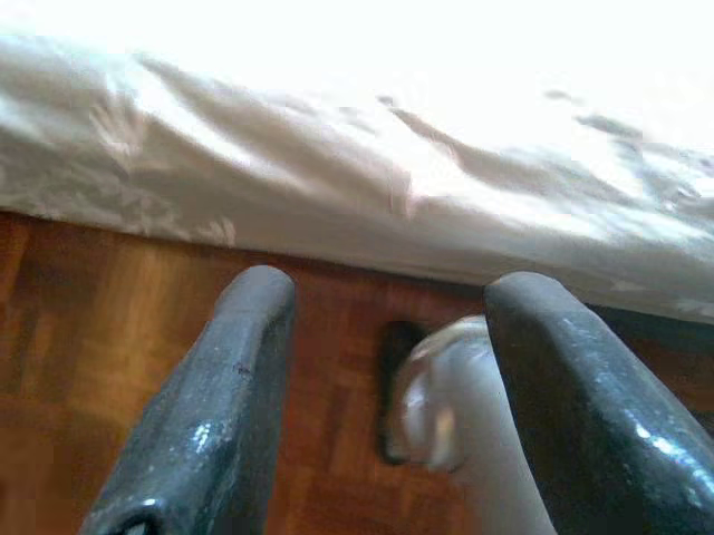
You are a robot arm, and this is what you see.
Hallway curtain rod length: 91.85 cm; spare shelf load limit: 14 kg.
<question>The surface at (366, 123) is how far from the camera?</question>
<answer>Depth: 10.3 in.</answer>
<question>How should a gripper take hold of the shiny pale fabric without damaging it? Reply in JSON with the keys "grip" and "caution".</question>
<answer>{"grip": "Pinch a loose fold gently between the fingertips", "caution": "Lift slowly and avoid snagging or tearing the fabric"}</answer>
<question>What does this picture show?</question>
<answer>Two dark gripper fingers reach over a reddish-brown wooden floor towards a shiny pale cloth, with a blurry whitish object and something black on the floor between them.</answer>
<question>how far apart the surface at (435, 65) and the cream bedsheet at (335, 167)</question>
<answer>3.3 in or so.</answer>
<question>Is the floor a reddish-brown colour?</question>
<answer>Yes, it is.</answer>
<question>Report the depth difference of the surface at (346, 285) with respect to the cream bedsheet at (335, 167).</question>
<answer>The surface at (346, 285) sits 15.6 in further back.</answer>
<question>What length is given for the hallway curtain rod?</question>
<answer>91.85 cm</answer>
